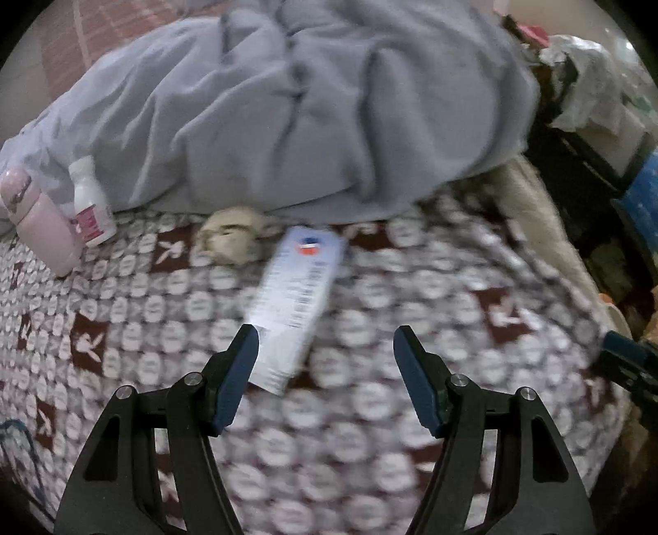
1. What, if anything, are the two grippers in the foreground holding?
The grippers are not holding anything.
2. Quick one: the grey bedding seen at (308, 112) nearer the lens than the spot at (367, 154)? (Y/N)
Y
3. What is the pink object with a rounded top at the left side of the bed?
It is a pink bottle with a rounded cap.
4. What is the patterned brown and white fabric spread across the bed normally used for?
Covering a bed
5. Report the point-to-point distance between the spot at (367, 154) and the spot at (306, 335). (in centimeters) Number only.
15.1
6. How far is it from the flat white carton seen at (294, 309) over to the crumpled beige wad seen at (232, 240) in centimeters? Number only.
7.6
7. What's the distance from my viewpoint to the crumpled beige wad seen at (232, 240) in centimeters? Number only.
19.0
